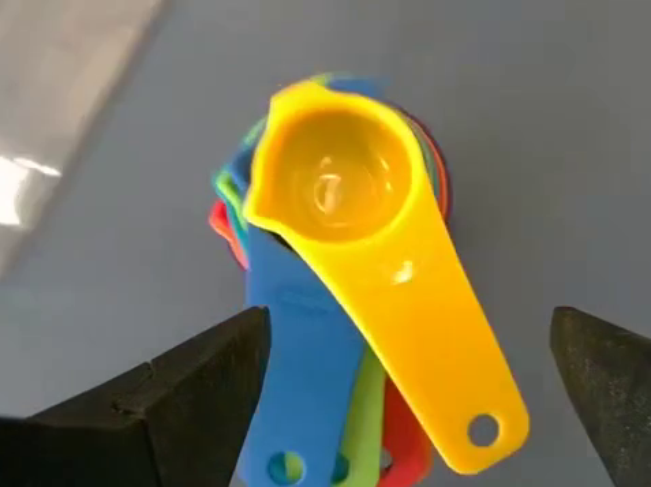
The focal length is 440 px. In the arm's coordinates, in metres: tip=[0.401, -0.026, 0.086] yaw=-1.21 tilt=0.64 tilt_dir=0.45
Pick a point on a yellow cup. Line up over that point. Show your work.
Yellow cup: at (333, 164)
Going straight down, the gripper lands at: (412, 333)
Gap right in the picture: about -0.024 m
Gap up in the picture: about 0.054 m
Picture right, in the arm's axes = (cos(yaw), sin(yaw)) = (cos(-1.21), sin(-1.21)) = (0.353, -0.936)
Picture up, in the arm's axes = (-sin(yaw), cos(yaw)) = (0.936, 0.353)
Move = gap right * picture right + gap up * picture up = -0.024 * (0.353, -0.936) + 0.054 * (0.936, 0.353) = (0.042, 0.042) m
New position = tip + move = (0.401, -0.026) + (0.042, 0.042) = (0.443, 0.016) m
Length of the move = sqrt(0.042^2 + 0.042^2) = 0.059 m
Lined up before moving (within 0.02 m)? 0.059 >= 0.02, so no
